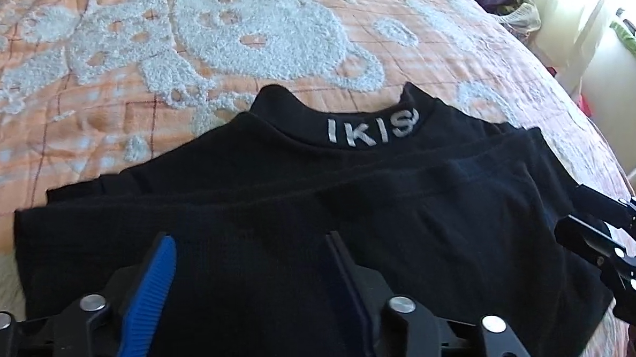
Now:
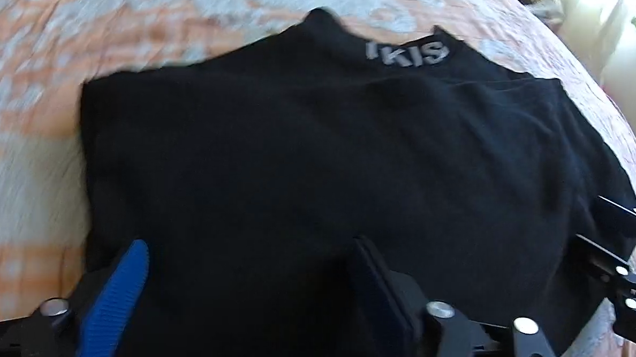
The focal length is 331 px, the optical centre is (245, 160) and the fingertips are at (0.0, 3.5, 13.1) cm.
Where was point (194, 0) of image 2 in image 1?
[141, 67]
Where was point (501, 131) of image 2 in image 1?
[470, 217]
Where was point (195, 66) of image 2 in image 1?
[136, 173]
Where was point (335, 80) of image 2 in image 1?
[289, 182]
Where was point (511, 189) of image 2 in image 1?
[478, 294]
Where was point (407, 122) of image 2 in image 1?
[365, 234]
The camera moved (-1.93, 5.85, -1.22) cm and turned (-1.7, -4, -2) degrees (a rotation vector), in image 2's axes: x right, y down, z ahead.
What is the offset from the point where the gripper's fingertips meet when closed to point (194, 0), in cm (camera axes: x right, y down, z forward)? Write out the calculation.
Same point in image 1: (141, 67)
Lens distortion: too large to triangulate
Depth ≈ 27.4 cm
Right of the camera ≈ -4.6 cm
Down from the camera ≈ -14.6 cm
Offset = (right, down, depth) − fingertips = (-4.6, -14.6, 27.4) − (0.0, 3.5, 13.1) = (-4.6, -18.1, 14.3) cm
If I closed now, would that point be between the fingertips? no
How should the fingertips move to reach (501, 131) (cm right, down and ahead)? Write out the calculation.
Same point in image 1: (470, 217)
Lens distortion: too large to triangulate
Depth ≈ 17.5 cm
Right of the camera ≈ 17.5 cm
Down from the camera ≈ -2.0 cm
Offset = (right, down, depth) − fingertips = (17.5, -2.0, 17.5) − (0.0, 3.5, 13.1) = (17.5, -5.5, 4.4) cm
If I closed now, would that point be between the fingertips? no
